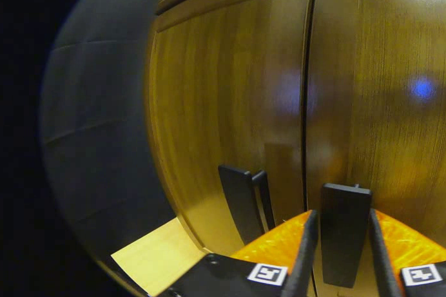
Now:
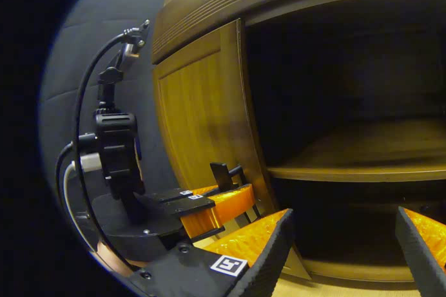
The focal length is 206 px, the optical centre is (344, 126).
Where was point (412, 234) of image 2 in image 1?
on the gripper
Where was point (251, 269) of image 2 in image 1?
on the gripper
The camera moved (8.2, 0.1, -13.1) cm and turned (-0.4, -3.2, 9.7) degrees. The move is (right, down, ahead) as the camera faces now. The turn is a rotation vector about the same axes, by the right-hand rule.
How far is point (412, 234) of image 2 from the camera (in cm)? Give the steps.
Match in image 1: it moves with the camera, so can't triangulate
Depth by eye ≈ 10.7 cm
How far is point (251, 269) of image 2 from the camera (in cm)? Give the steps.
Match in image 1: it moves with the camera, so can't triangulate
Depth by eye ≈ 6.5 cm
